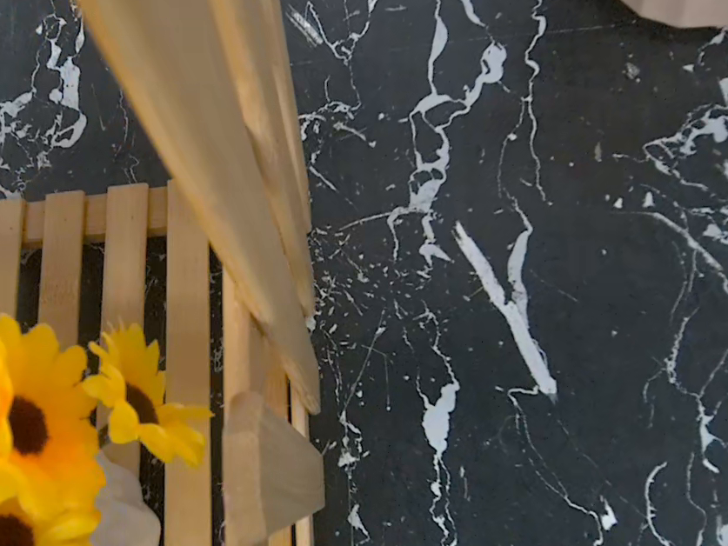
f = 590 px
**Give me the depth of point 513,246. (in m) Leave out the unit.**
0.279

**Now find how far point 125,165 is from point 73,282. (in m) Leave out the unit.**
0.072

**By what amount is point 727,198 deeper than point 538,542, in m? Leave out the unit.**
0.046

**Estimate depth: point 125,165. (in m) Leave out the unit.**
0.291

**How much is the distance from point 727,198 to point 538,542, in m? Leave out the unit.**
0.161

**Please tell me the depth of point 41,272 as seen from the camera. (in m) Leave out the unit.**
0.258

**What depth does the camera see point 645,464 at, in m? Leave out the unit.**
0.251

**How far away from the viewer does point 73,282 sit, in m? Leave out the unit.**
0.246

